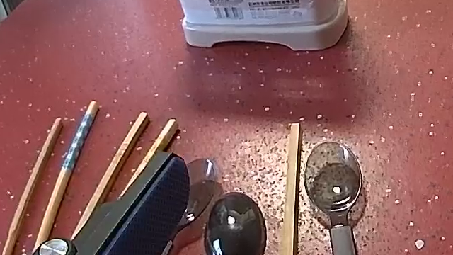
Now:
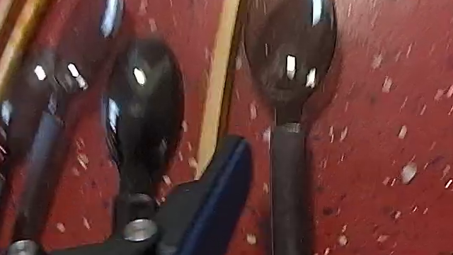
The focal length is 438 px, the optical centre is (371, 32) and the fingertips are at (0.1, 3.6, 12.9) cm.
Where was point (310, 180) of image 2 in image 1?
out of view
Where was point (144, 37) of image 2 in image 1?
[231, 196]
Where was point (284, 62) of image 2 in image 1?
[332, 191]
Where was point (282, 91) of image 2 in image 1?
[334, 206]
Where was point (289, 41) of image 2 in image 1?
[334, 180]
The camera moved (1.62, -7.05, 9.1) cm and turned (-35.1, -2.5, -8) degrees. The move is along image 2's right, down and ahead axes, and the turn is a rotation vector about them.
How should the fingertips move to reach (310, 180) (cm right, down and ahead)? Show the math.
Match in image 1: out of view, so can't triangulate
Estimated depth: about 13.5 cm
Right of the camera: about -2.0 cm
Down from the camera: about 4.8 cm
Offset = (right, down, depth) - fingertips = (-2.0, 4.8, 13.5) - (0.1, 3.6, 12.9) = (-2.1, 1.2, 0.6) cm
Would the fingertips close on that exact spot? maybe
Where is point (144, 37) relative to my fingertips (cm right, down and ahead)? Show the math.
Match in image 1: (231, 196)
Lens distortion: too large to triangulate
Estimated depth: about 15.6 cm
Right of the camera: about -8.9 cm
Down from the camera: about 0.2 cm
Offset = (right, down, depth) - fingertips = (-8.9, 0.2, 15.6) - (0.1, 3.6, 12.9) = (-9.0, -3.4, 2.7) cm
Would the fingertips close on that exact spot? no
